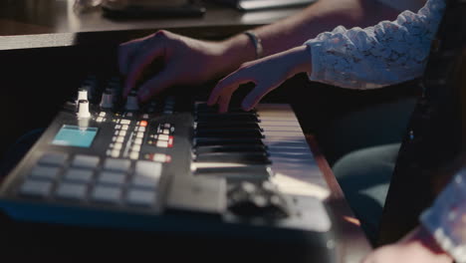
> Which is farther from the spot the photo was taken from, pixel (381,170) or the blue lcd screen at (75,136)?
pixel (381,170)
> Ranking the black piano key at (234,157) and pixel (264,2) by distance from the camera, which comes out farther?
pixel (264,2)
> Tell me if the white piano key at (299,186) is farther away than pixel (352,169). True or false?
false
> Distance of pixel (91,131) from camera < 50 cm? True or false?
false
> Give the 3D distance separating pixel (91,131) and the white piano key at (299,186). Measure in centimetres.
23.2
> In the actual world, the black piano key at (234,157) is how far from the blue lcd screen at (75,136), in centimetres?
17.2
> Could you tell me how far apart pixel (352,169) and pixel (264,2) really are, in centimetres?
31.9
